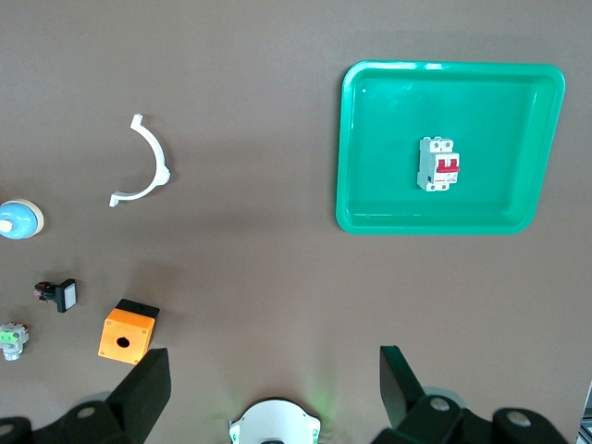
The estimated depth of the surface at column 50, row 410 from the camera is seventy-two centimetres.
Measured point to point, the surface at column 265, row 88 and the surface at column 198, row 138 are thirteen centimetres apart.
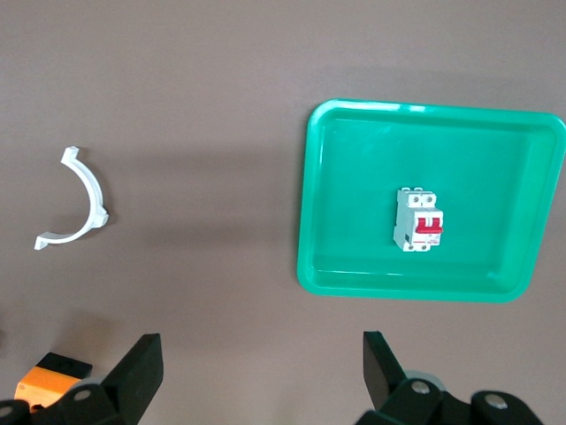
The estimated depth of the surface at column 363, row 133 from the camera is forty-five centimetres.
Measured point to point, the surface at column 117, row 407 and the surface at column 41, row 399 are fifty centimetres apart.
